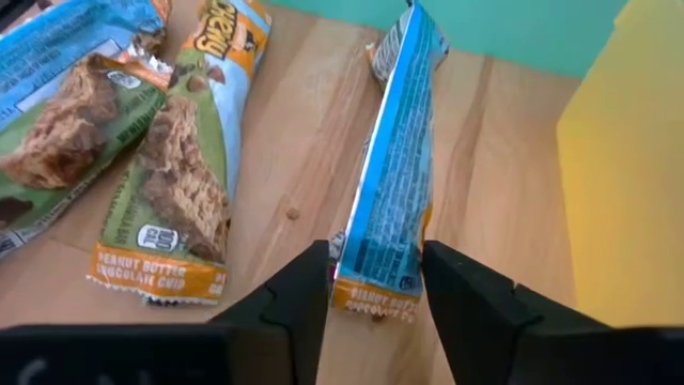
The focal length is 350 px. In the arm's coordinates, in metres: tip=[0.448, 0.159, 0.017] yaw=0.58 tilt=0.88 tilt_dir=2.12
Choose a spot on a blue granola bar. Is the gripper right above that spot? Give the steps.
Blue granola bar: pixel (390, 209)
Spot straight below the gripper: (377, 253)
Error right in the picture ≈ 0.004 m
Error up in the picture ≈ 0.012 m
Picture right, in the arm's axes = (cos(yaw), sin(yaw)) = (cos(0.58), sin(0.58)) = (0.836, 0.548)
Picture up, in the arm's axes = (-sin(yaw), cos(yaw)) = (-0.548, 0.836)
Move = error right × picture right + error up × picture up = 0.004 × (0.836, 0.548) + 0.012 × (-0.548, 0.836) = (-0.003, 0.012) m
Target = tip + move = (0.448, 0.159) + (-0.003, 0.012) = (0.445, 0.171) m
Distance to move = √((-0.003)² + 0.012²) = 0.012 m
Lined up (within 0.02 m)? 0.012 < 0.02, so yes
